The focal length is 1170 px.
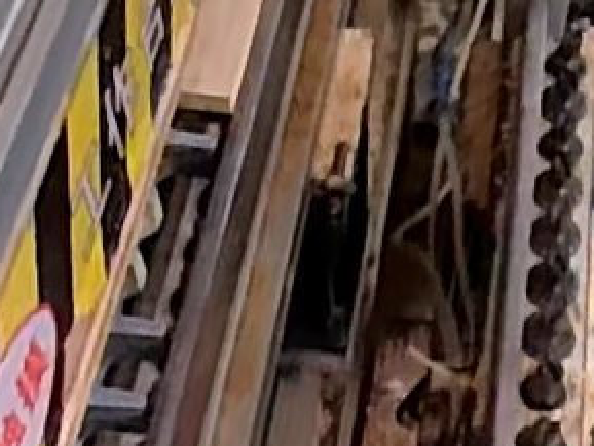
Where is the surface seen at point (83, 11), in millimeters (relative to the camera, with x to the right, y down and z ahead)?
(-62, -63, 357)

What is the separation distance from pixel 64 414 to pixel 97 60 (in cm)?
11.0

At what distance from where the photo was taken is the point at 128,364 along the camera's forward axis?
495 millimetres

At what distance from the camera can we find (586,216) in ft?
2.136

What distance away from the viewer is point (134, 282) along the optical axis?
20.71 inches

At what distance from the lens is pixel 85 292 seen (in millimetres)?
386

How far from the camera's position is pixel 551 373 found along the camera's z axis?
0.589 meters

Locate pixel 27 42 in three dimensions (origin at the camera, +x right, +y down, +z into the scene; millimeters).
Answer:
(-70, -47, 319)

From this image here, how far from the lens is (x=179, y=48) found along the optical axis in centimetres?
46.6

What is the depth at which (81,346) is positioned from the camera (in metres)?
0.389

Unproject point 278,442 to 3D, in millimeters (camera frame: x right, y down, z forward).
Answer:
(-14, 173, 934)

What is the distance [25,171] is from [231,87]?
23.6 cm

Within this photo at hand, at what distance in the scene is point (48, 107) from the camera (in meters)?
0.339

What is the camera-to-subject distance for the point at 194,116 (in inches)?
21.89

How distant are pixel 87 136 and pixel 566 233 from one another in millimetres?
338

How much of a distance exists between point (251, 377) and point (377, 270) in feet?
1.478

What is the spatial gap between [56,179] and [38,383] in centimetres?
6.0

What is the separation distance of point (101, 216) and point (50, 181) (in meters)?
0.049
